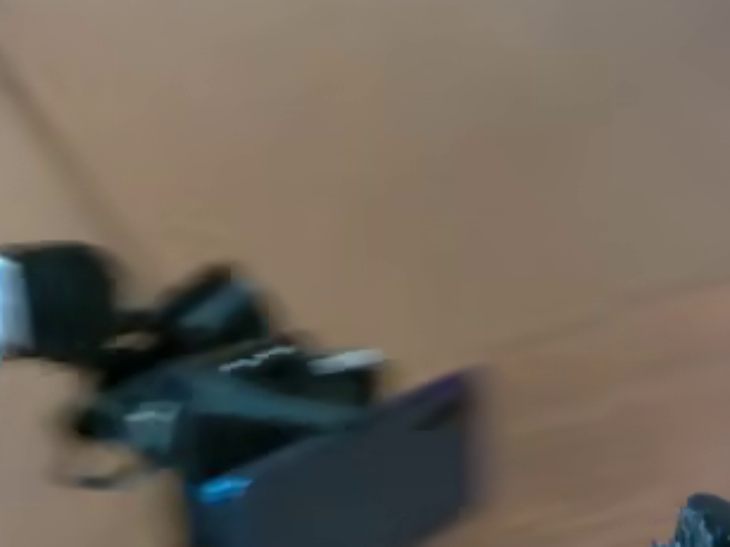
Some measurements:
How much further from the lens than the phone seen at (343, 488) is the point at (160, 253) (inches)? Reply in plain English.
Around 29.2 inches deeper.

Work out how far the brown cardboard wall seen at (545, 36) is from the camera's viewpoint. I need it in inches. Reply in plain English.
Around 24.7 inches.

How far does the camera sit from the point at (51, 134) (inches)? Reply in plain English.
About 41.9 inches.

